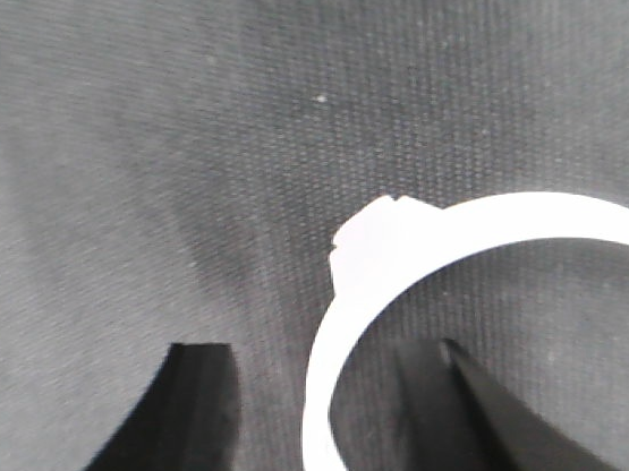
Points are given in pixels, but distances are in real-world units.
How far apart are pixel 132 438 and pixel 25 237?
0.101 meters

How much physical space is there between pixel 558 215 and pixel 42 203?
0.137m

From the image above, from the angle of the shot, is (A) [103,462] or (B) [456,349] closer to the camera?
(A) [103,462]

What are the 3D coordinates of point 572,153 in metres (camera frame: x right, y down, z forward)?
(0.063, -0.020, 0.138)

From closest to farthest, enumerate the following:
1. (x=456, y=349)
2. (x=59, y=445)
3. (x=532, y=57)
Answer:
1. (x=456, y=349)
2. (x=532, y=57)
3. (x=59, y=445)

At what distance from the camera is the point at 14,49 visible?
0.480 ft

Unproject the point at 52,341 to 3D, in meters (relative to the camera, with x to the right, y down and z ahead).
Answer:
(-0.079, 0.032, 0.169)

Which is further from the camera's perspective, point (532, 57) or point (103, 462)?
point (532, 57)

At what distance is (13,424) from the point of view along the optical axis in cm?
17.9

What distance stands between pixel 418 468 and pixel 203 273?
9.5cm

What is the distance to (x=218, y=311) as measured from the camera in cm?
16.0

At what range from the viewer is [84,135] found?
0.494 ft

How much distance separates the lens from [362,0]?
0.135m

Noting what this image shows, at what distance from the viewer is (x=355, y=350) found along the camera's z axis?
15.5 cm

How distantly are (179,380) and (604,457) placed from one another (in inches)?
4.83

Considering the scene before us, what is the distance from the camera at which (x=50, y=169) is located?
15.4 cm

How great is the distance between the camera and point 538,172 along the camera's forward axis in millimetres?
140

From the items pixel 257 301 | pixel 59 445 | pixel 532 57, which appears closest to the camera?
pixel 532 57

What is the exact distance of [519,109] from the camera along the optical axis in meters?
0.137

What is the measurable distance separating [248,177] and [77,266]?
0.058 metres

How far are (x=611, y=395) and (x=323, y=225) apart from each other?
89mm

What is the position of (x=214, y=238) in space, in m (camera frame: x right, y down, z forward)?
(-0.027, 0.001, 0.154)

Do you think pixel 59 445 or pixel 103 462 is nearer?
pixel 103 462
